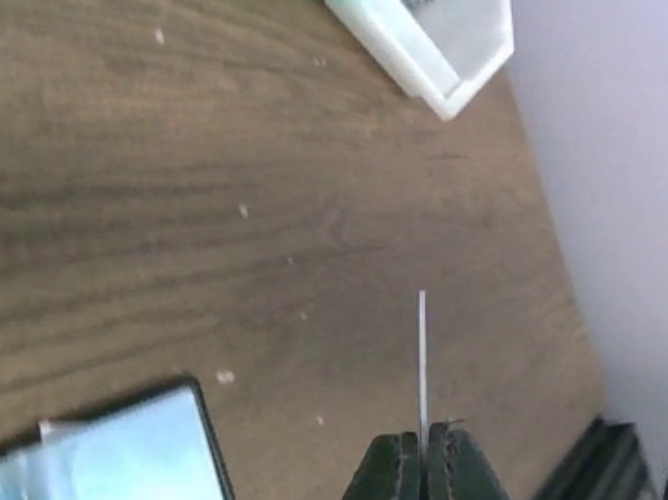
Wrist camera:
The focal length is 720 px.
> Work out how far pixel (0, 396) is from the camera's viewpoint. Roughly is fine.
23 cm or so.
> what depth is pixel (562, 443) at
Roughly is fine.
That's 57 cm.
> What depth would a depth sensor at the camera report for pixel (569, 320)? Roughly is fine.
66 cm or so.
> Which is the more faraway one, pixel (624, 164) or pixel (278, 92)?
My answer is pixel (624, 164).
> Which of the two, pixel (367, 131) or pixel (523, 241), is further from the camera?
My answer is pixel (523, 241).
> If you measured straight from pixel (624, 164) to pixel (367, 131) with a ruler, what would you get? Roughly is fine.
My estimate is 37 cm.
